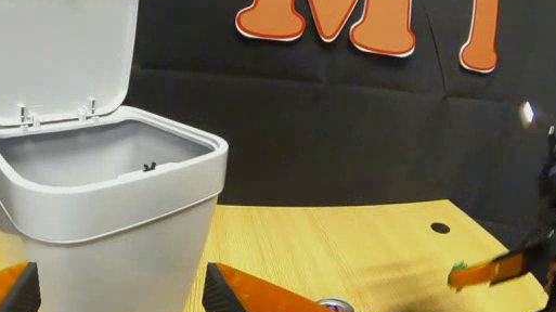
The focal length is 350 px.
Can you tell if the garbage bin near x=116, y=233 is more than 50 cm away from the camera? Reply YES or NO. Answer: NO
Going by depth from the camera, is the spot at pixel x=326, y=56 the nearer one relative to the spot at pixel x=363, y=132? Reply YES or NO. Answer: YES
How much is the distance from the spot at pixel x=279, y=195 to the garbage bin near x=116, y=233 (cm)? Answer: 52.0
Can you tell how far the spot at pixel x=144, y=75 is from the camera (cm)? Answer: 54.6
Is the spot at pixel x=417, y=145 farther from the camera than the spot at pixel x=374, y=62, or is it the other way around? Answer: spot at pixel x=417, y=145
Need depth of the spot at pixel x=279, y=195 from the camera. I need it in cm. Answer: 74.9
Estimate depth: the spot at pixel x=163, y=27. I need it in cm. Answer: 51.4
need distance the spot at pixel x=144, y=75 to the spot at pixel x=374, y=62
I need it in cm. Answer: 43.9
